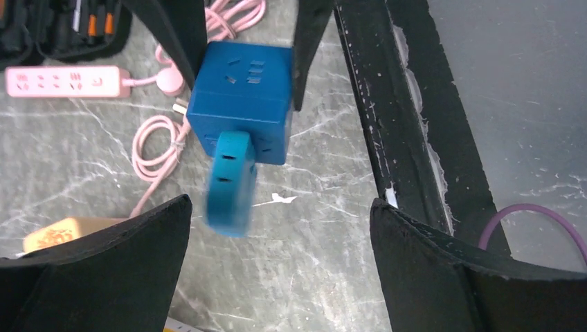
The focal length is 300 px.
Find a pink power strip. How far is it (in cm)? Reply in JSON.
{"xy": [72, 81], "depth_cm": 44.8}
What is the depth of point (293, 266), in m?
0.378
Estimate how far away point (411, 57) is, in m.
0.388
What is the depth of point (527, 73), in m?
0.362
